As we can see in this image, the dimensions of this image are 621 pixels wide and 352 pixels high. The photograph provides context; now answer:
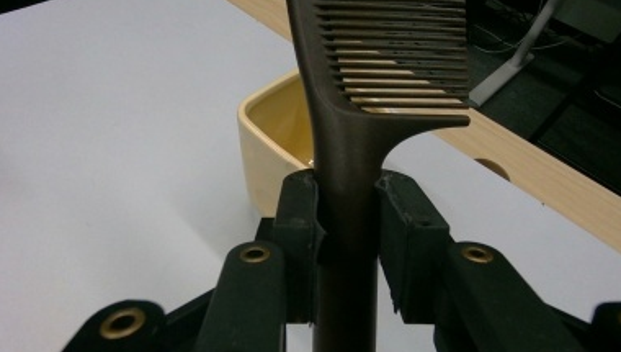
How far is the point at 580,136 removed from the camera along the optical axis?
4.182 feet

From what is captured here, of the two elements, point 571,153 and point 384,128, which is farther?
point 571,153

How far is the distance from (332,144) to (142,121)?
0.33 m

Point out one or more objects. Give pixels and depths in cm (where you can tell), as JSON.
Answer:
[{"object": "comb handle", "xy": [347, 220], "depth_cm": 8.3}, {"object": "cup", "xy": [268, 138]}]

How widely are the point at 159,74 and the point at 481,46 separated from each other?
157.2cm

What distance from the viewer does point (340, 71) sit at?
3.31 inches

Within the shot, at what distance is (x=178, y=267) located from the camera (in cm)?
27.3

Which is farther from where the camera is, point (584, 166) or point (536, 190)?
point (584, 166)

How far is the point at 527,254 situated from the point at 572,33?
1.62 meters

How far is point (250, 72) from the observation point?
41.1 centimetres

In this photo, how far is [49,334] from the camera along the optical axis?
24.1 cm

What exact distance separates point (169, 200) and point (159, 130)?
0.279 ft

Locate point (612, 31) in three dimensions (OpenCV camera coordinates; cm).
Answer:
(102.1, -48.8, 118.0)

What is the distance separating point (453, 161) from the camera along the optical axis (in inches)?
13.82

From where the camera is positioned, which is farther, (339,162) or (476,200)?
(476,200)

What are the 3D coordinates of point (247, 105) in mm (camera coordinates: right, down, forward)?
(-40, -45, 227)

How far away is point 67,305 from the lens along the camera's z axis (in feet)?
0.83

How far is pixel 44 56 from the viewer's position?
0.40 meters
